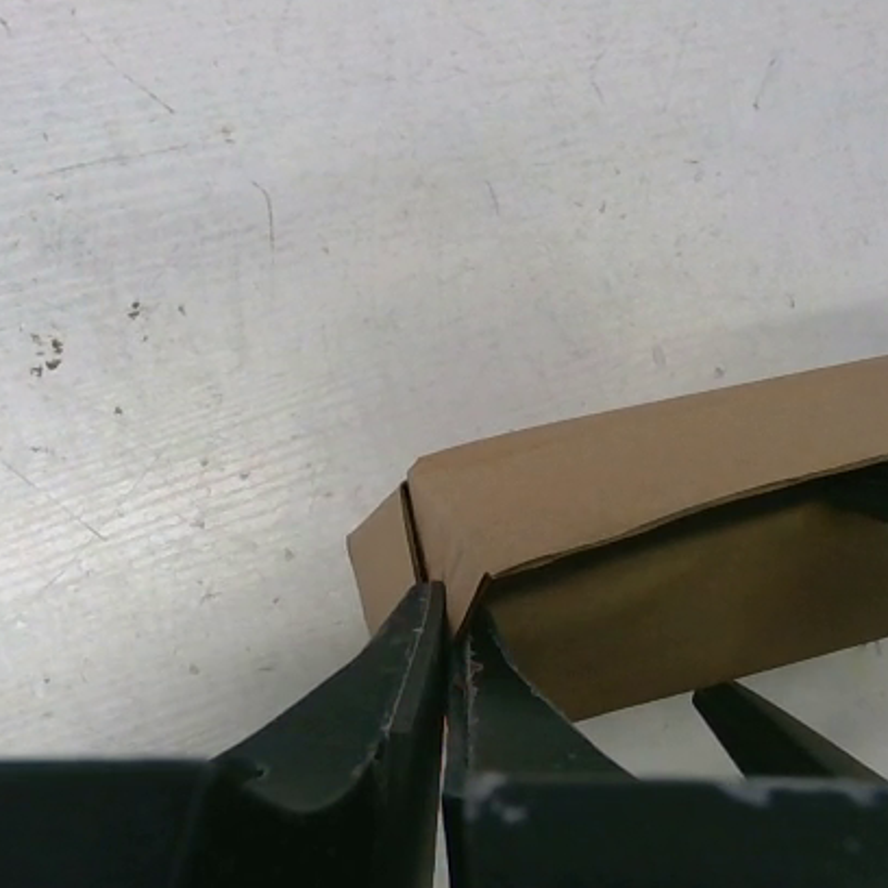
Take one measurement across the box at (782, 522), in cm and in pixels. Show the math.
Physical size ≈ 6.6 cm
Edges: (751, 383), (813, 655)
Size in pixels = sqrt((813 - 751)^2 + (655 - 383)^2) = 279 px
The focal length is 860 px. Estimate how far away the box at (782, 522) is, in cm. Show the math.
Distance = focal length * physical size / size in pixels = 860 * 6.6 / 279 = 20.3 cm
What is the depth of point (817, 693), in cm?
27.5
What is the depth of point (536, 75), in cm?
26.9
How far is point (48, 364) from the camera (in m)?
0.228
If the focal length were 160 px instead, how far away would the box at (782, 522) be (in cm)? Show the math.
Distance = focal length * physical size / size in pixels = 160 * 6.6 / 279 = 3.8 cm
